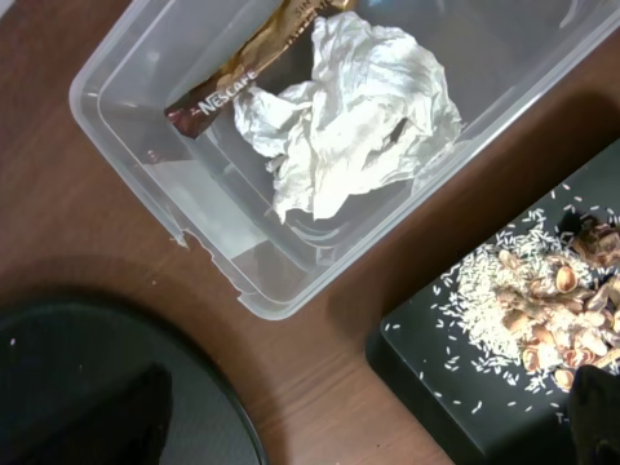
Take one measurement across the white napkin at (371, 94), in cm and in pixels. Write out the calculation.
Physical size ~ 14.5 cm
Edges: (256, 149), (437, 63)
Apparent size = sqrt((437 - 256)**2 + (149 - 63)**2) = 200 px
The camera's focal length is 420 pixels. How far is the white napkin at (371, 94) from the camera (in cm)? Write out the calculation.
Depth = focal length * physical size / apparent size = 420 * 14.5 / 200 = 30.4 cm
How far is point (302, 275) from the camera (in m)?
0.330
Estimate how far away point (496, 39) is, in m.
0.301
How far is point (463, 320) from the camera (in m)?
0.337
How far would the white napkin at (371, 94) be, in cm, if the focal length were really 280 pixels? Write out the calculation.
Depth = focal length * physical size / apparent size = 280 * 14.5 / 200 = 20.3 cm
